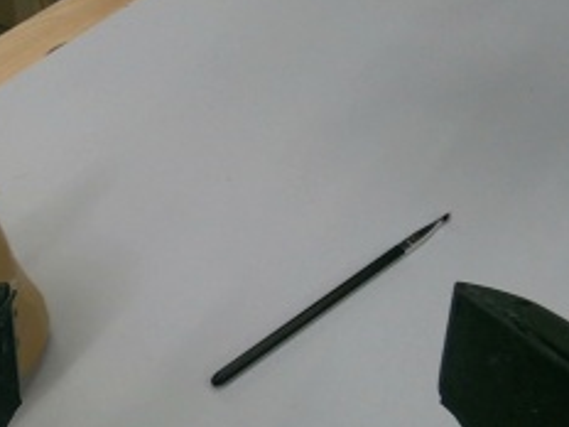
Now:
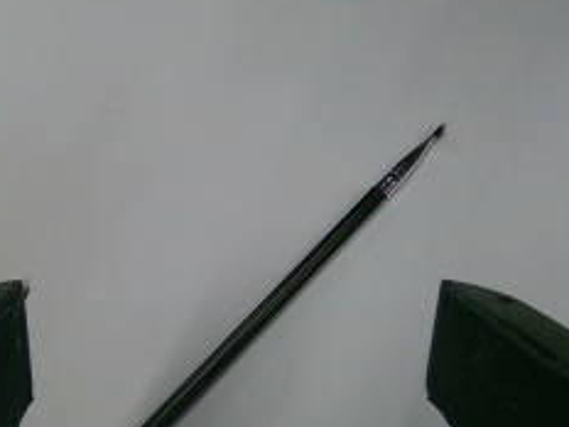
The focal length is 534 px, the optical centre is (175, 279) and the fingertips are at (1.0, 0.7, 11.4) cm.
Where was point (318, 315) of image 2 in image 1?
[350, 319]
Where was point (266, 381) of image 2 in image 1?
[309, 358]
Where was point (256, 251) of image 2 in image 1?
[311, 275]
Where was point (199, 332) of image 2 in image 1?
[268, 318]
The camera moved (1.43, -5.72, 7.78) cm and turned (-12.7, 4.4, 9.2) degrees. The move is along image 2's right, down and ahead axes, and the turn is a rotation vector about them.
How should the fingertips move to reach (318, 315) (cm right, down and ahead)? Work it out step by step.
Same point in image 1: (350, 319)
Lens distortion: small
Without the rotation = (350, 319) rotated by (12.7, -4.4, -9.2) degrees = (302, 176)
Shift in y = 176 - 315 = -139 px
Pixels from centre = 176 - 279 = -103 px
Depth = (focal length * move down - pixels from centre * move ahead) / shift = (534 * (-5.72) - (-103) * 7.78) / (-139) = (-3054.48 - (-801.34)) / (-139) = -2253.14 / (-139) = 16.2 cm
Right of the camera = (x - centre x) * depth / focal length = (318 - 175) * 16.2 / 534 = 4.3 cm
Down from the camera = (y - centre y) * depth / focal length = (315 - 279) * 16.2 / 534 = 1.1 cm
From the fingertips = (right, down, depth) - fingertips = (4.3, 1.1, 16.2) - (1.0, 0.7, 11.4) = (3.3, 0.4, 4.8) cm
Would the fingertips close on that exact spot? no
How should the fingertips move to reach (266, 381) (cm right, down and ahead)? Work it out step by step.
Same point in image 1: (309, 358)
Lens distortion: small
Without the rotation = (309, 358) rotated by (12.7, -4.4, -9.2) degrees = (267, 220)
Shift in y = 220 - 381 = -161 px
Pixels from centre = 220 - 279 = -59 px
Depth = (focal length * move down - pixels from centre * move ahead) / shift = (534 * (-5.72) - (-59) * 7.78) / (-161) = (-3054.48 - (-459.02)) / (-161) = -2595.46 / (-161) = 16.1 cm
Right of the camera = (x - centre x) * depth / focal length = (266 - 175) * 16.1 / 534 = 2.7 cm
Down from the camera = (y - centre y) * depth / focal length = (381 - 279) * 16.1 / 534 = 3.1 cm
From the fingertips = (right, down, depth) - fingertips = (2.7, 3.1, 16.1) - (1.0, 0.7, 11.4) = (1.7, 2.4, 4.7) cm
Would the fingertips close on that exact spot? no
